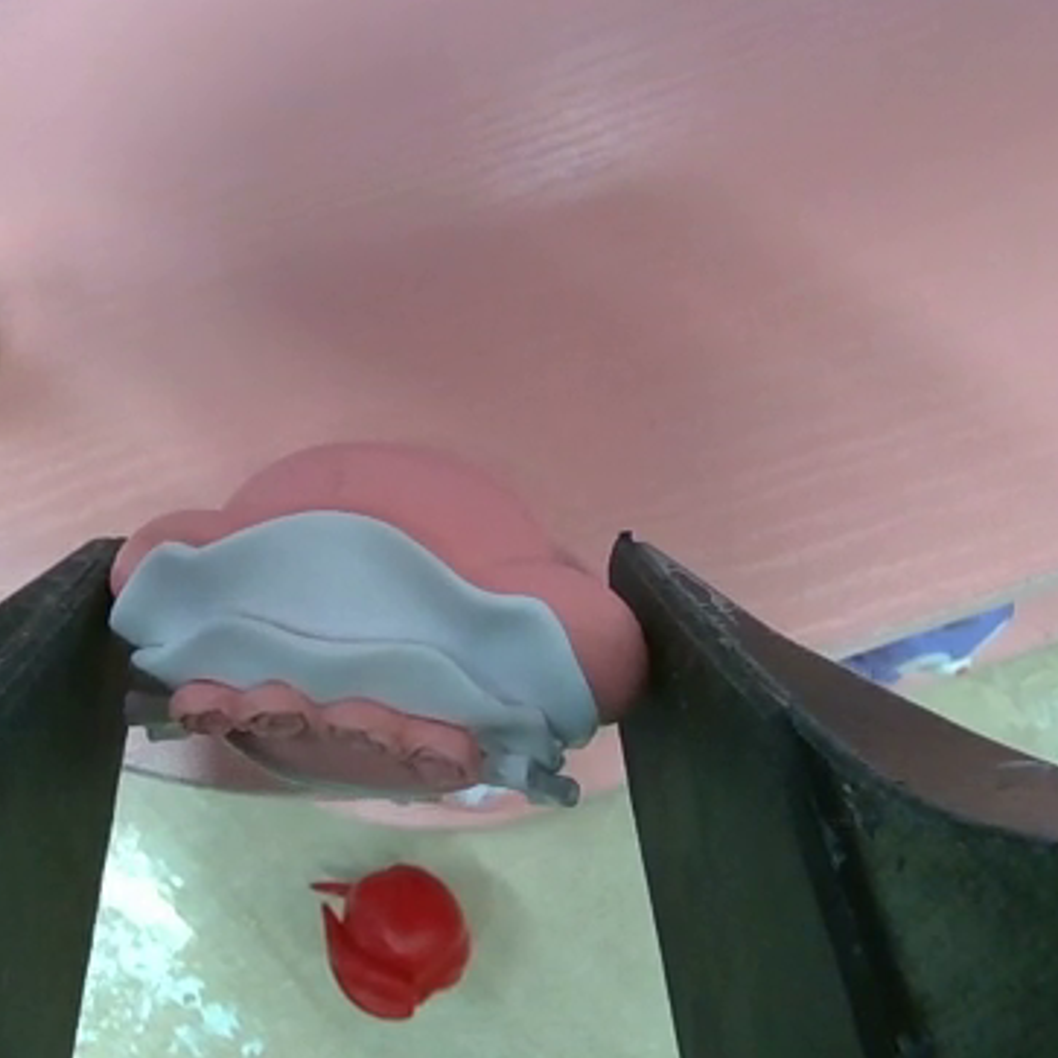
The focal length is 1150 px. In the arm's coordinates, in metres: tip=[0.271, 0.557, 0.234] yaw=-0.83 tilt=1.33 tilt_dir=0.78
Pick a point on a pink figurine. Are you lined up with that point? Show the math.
Pink figurine: pixel (371, 622)
Where the gripper would land if it went straight down: (374, 566)
Gap right in the image ≈ 0.004 m
Gap up in the image ≈ -0.016 m
Image right, in the arm's axes = (cos(yaw), sin(yaw)) = (cos(-0.83), sin(-0.83)) = (0.675, -0.738)
Image up, in the arm's axes = (-sin(yaw), cos(yaw)) = (0.738, 0.675)
Move = gap right × image right + gap up × image up = 0.004 × (0.675, -0.738) + (-0.016) × (0.738, 0.675) = (-0.009, -0.014) m
Target = tip + move = (0.271, 0.557) + (-0.009, -0.014) = (0.262, 0.543) m
Length of the move = √((-0.009)² + (-0.014)²) = 0.017 m
Lined up (within 0.02 m)? 0.017 < 0.02, so yes
